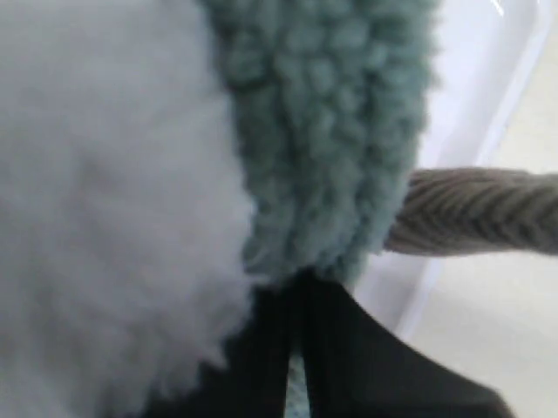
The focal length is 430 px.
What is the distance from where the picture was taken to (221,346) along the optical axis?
7.3 cm

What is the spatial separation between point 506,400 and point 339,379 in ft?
0.583

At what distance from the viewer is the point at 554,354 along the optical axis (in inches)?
7.63

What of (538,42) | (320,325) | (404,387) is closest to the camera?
(404,387)

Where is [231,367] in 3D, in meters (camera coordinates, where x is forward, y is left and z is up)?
(0.065, 0.007, -0.027)

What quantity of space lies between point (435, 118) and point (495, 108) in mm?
26

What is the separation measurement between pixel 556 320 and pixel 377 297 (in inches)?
3.10

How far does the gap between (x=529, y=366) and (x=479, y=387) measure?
0.560 ft

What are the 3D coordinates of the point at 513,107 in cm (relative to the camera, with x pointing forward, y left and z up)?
(18.8, -10.2, 3.6)

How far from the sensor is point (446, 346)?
0.197 m

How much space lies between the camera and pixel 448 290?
0.640 ft

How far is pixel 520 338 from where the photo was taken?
0.637ft

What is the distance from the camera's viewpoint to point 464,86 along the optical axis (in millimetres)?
189

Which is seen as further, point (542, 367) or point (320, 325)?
point (542, 367)

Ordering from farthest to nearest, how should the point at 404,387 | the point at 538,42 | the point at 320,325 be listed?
the point at 538,42
the point at 320,325
the point at 404,387

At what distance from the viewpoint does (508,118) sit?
18.8 centimetres

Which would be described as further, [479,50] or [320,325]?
[479,50]

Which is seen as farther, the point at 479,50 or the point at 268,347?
the point at 479,50

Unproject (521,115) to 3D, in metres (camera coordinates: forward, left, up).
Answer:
(0.188, -0.105, 0.033)

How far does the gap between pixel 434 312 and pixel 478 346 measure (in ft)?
0.079

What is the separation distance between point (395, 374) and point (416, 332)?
0.148 m

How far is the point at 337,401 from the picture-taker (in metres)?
0.054

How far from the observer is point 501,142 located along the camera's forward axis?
0.189 m
